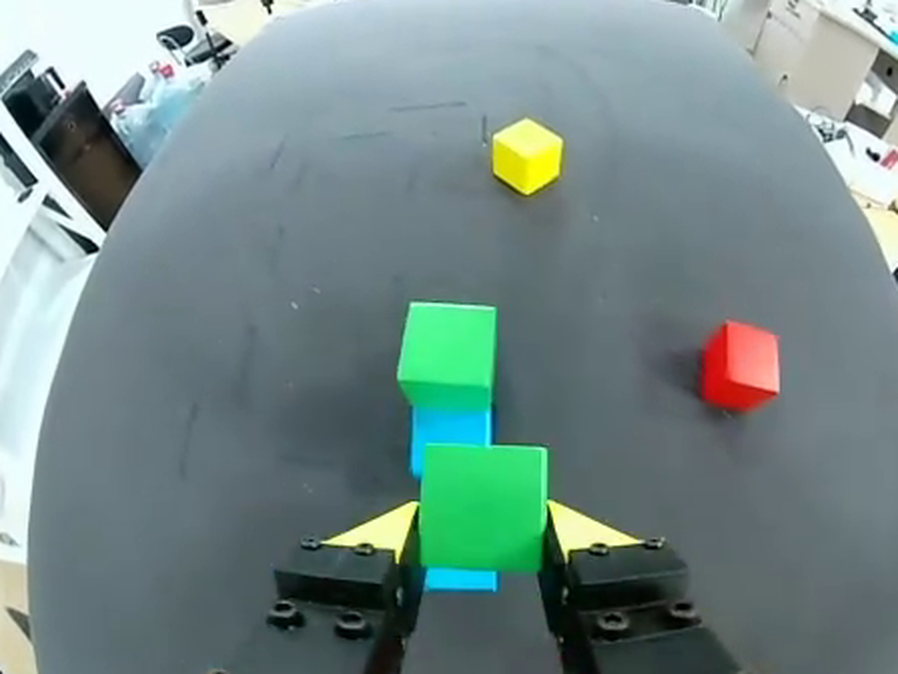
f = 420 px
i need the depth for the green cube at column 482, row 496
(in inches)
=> 3.6 in
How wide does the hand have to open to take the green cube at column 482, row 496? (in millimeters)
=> 29 mm
